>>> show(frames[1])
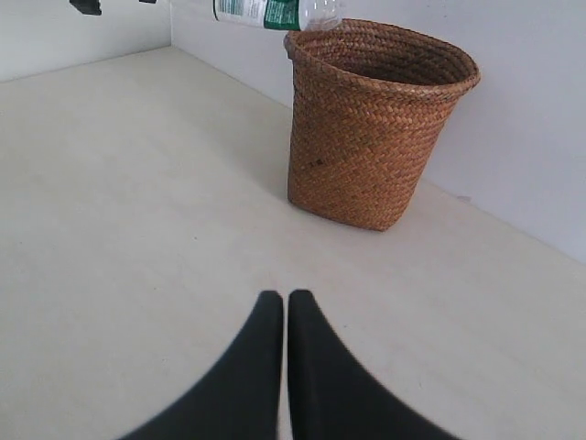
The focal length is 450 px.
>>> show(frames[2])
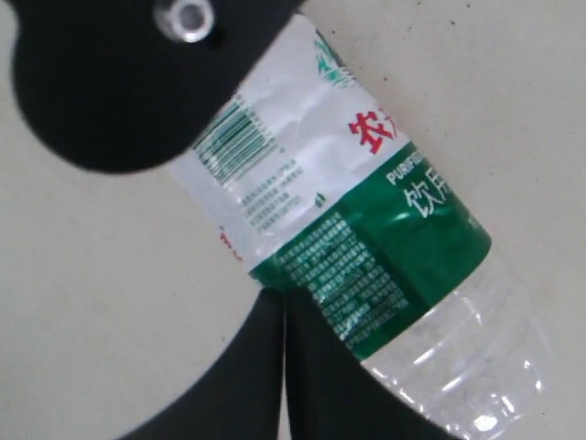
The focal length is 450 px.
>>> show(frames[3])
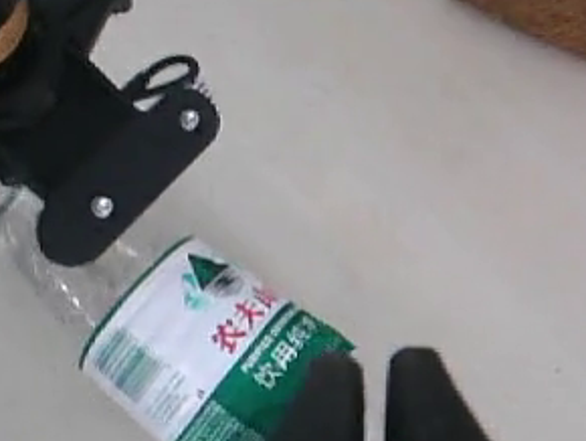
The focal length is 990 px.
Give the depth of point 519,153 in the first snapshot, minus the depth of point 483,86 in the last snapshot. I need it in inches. 5.1 inches.
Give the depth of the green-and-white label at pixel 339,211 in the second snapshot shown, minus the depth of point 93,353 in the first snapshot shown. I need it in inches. -13.9 inches.
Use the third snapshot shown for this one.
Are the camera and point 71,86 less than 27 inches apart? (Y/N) Y.
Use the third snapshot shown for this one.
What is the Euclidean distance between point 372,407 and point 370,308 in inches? Approx. 14.7 inches.
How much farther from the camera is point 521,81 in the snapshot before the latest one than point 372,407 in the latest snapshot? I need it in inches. 2.5 inches.
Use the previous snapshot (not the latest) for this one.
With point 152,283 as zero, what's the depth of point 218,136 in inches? Approx. -3.0 inches.
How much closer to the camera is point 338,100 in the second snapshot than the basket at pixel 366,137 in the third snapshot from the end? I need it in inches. 17.0 inches.
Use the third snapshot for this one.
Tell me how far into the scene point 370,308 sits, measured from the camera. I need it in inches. Approx. 18.6 inches.
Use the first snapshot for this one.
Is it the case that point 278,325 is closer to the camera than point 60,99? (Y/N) Y.
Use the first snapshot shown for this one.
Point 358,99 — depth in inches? Approx. 20.7 inches.
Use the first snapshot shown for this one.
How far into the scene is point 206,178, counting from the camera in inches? Approx. 28.6 inches.
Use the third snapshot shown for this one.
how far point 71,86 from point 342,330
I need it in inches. Approx. 7.3 inches.
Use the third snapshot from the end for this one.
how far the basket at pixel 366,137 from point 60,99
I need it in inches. Approx. 25.1 inches.
